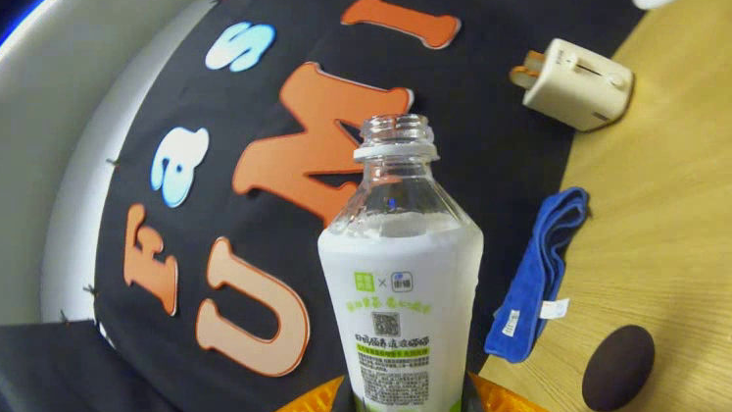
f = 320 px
Could you work out the distance between the spot at [316, 159] and the white-and-green label seen at [403, 305]? Measure in millimeters. Tell me briefly.
=> roughly 606 millimeters
For my depth test, please say which of the spot at [316, 159] and the white-and-green label seen at [403, 305] is the farther object. Tell me briefly.
=> I think the spot at [316, 159].
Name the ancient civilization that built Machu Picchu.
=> The Inca
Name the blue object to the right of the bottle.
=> A folded blue cloth
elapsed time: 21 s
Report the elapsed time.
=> 21 seconds
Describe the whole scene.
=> An open plastic bottle with a white label stands in front of the camera, held at the bottom edge of the view. Behind it is a dark surface with large orange and light blue letters, tilted on its side. To the right is a light wood-toned surface with a folded blue cloth, a cream-coloured device and a dark oval object.
How much is the distance from the spot at [394, 83] to the spot at [504, 406]? Measure in millimeters. Tell me briefly.
=> That's roughly 673 millimeters.
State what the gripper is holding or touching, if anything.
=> The gripper is holding a clear plastic bottle with a mostly white label and no cap.
How far do you reckon the spot at [186, 251] is from the spot at [524, 208]? Measure in millimeters. Tell me briefly.
=> The distance is about 838 millimeters.
